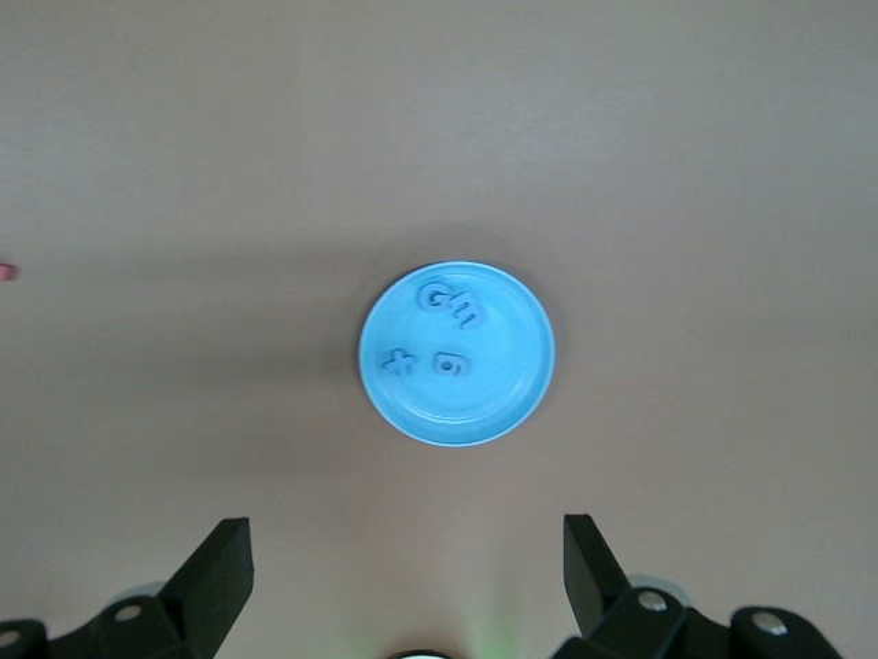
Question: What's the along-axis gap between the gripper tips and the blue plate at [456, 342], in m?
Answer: It's 0.398 meters.

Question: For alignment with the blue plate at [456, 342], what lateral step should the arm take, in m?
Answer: Something like 0.029 meters to the right.

